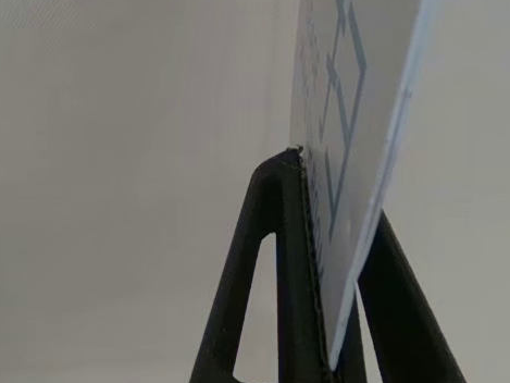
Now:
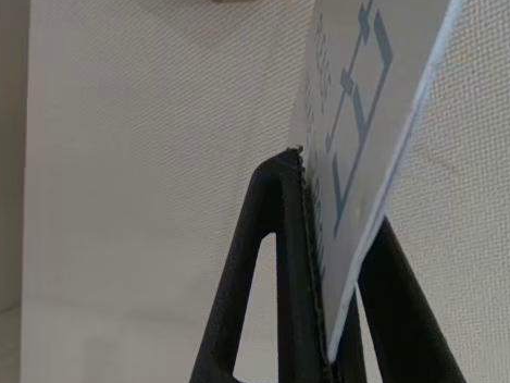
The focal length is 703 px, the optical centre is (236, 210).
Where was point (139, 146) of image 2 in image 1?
out of view
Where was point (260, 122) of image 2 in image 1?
[18, 6]
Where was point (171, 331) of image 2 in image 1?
[32, 248]
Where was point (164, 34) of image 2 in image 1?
out of view
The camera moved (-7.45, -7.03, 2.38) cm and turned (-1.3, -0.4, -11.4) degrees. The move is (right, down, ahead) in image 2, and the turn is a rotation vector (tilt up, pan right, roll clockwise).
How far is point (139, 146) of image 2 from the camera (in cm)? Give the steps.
Same point in image 1: out of view, so can't triangulate
Depth ≈ 30.1 cm
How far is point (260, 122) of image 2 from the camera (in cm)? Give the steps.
Same point in image 1: (18, 6)
Lens distortion: small
Without the rotation = (18, 6) rotated by (1.3, 0.4, 11.4) degrees = (68, -50)
Disparity in x = 68 − 260 = -192 px
Pixels from centre = 68 − 236 = -168 px
Depth = (focal length × move right − pixels from centre × move ahead) / disparity = (703 × (-7.45) − (-168) × 2.38) / (-192) = (-5237.35 − (-399.84)) / (-192) = -4837.51 / (-192) = 25.2 cm
